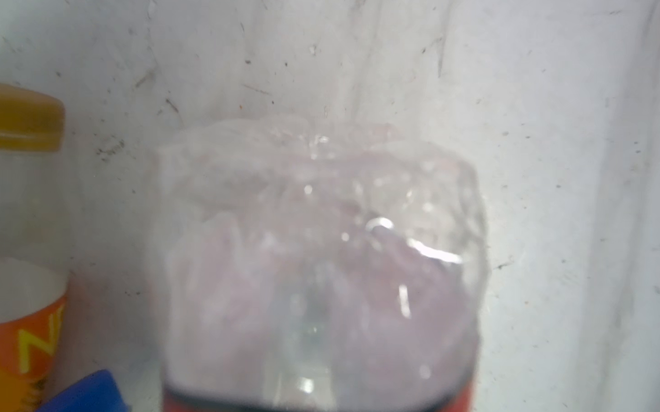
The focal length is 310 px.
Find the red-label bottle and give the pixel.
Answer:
(317, 285)

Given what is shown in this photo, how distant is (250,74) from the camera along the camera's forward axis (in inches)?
5.23

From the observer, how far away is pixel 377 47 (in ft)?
0.439

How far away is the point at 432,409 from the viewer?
149mm

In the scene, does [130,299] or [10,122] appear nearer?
[10,122]

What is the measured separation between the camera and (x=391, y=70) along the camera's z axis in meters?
0.135

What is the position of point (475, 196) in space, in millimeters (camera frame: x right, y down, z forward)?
(64, -5, 141)

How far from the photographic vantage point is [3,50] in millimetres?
127

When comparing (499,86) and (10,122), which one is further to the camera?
(499,86)

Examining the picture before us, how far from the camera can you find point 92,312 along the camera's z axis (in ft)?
0.460

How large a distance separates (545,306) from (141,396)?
0.615 ft

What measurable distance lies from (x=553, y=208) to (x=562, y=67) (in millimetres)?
58

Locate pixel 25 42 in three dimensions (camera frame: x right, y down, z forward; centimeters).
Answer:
(-14.2, -7.1, 12.8)

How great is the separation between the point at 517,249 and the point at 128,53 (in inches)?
7.65

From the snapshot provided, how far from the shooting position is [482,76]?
0.137m

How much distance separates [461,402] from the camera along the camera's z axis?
0.150 meters
